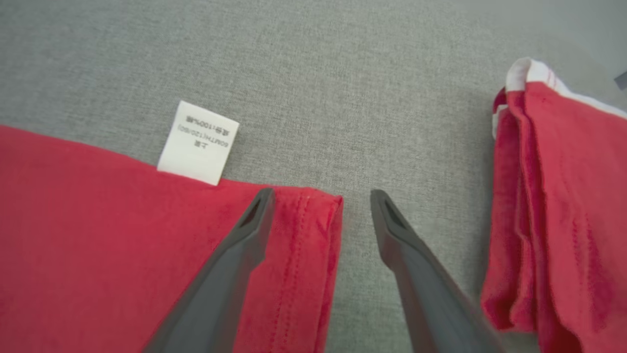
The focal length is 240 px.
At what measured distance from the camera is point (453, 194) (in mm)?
131

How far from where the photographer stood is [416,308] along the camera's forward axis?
65 mm

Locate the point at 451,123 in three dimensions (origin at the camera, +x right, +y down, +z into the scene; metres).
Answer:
(0.084, -0.032, 0.148)

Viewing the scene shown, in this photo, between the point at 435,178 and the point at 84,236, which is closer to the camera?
the point at 84,236

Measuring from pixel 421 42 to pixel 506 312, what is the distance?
169 mm

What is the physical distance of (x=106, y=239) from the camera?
100mm

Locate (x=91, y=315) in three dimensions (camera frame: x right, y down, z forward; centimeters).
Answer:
(-8.9, 5.6, 9.2)

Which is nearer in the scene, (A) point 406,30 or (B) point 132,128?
(B) point 132,128

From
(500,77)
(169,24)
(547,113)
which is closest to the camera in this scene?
(547,113)

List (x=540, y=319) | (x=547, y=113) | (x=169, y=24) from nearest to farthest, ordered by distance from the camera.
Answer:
(x=540, y=319), (x=547, y=113), (x=169, y=24)

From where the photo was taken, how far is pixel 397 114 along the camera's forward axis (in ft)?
0.472

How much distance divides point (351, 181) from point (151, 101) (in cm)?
11.3

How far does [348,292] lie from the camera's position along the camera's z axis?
0.109 m

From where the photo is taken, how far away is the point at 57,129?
114 mm

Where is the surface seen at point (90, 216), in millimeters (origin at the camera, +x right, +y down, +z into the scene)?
(-97, 18, 102)

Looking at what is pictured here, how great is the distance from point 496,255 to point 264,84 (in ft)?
0.478

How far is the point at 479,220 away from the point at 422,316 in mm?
92

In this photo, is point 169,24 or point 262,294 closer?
point 262,294

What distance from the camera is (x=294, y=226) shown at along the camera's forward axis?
10.8 cm

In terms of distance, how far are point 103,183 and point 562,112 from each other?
0.726 feet

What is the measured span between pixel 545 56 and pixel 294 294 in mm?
270

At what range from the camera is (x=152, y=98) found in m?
0.126

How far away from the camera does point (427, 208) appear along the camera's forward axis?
12.7 cm
